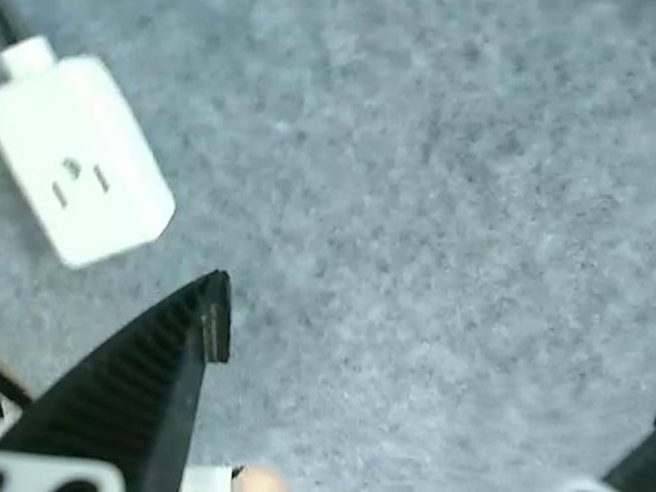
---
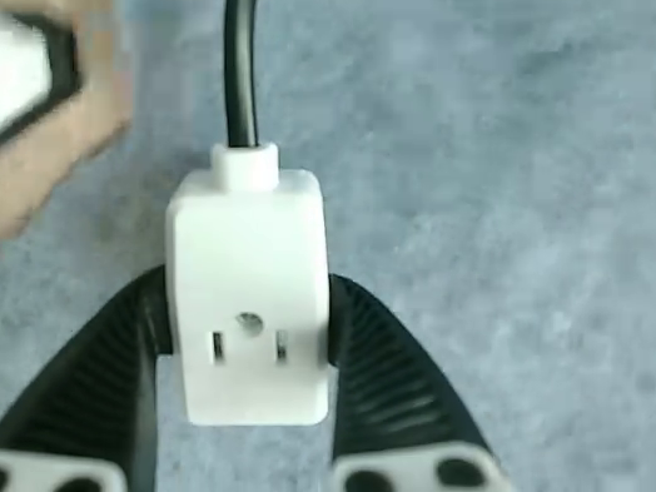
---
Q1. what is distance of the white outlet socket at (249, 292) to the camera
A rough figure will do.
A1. ~4 in

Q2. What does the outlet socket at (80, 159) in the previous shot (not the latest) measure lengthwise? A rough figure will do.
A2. ~2 in

